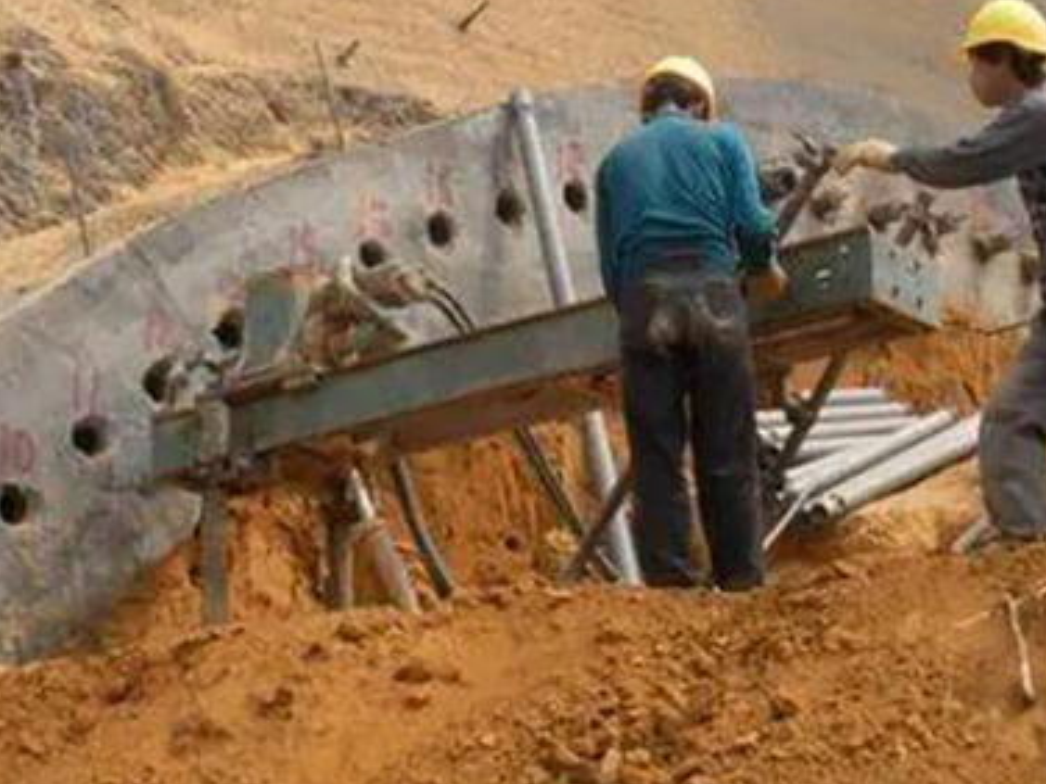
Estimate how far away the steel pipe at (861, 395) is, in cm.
1241.4
